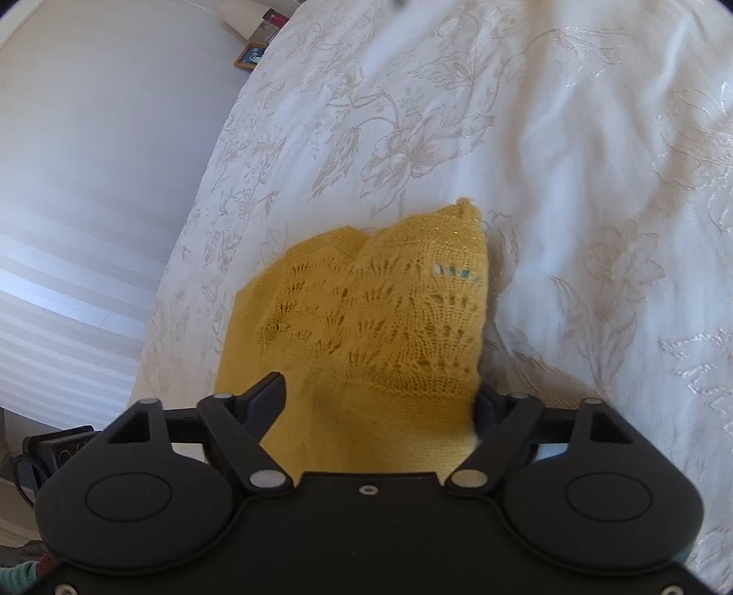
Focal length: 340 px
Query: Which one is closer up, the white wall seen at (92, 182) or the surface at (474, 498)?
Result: the surface at (474, 498)
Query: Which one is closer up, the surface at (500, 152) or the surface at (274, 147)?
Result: the surface at (500, 152)
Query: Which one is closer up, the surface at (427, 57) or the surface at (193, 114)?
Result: the surface at (427, 57)
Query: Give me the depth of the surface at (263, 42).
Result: 126 cm
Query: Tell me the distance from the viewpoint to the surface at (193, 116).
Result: 123 cm
